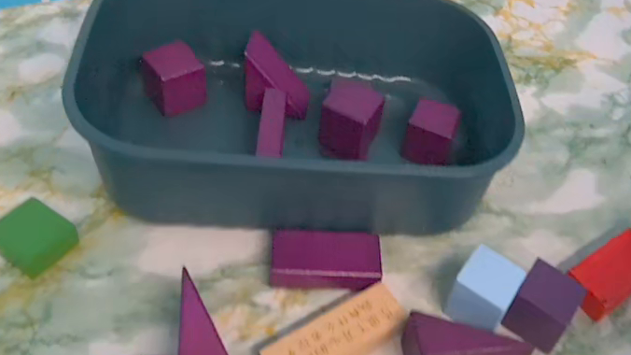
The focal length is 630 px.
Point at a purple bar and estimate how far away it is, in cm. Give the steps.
Location: (315, 258)
Edges: (270, 258), (382, 261)
Span in the image = sqrt((382 - 270)^2 + (261 - 258)^2) = 112 px
True span ≈ 6.1 cm
Distance from the camera = focal length * true span / span in the image = 630 * 6.1 / 112 = 34.3 cm
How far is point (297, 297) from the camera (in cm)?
33.9
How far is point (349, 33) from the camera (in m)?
0.434
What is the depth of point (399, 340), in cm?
33.2
